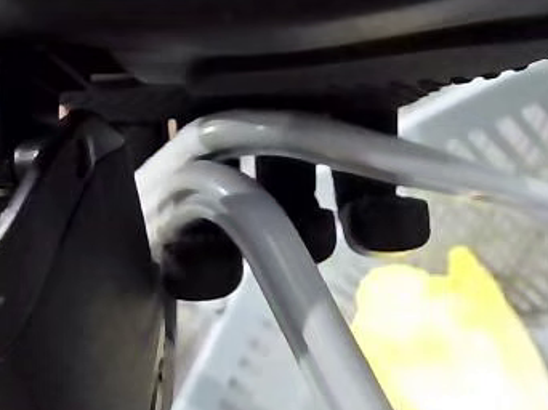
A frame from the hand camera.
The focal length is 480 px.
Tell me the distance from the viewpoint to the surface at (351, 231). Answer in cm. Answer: Around 12.5 cm
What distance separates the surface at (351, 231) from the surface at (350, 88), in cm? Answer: Around 4.8 cm
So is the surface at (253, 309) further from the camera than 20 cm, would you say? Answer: Yep
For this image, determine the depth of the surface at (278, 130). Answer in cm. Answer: Around 8.6 cm
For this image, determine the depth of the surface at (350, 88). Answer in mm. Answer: Around 85 mm
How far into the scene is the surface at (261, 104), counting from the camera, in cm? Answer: Around 8.9 cm
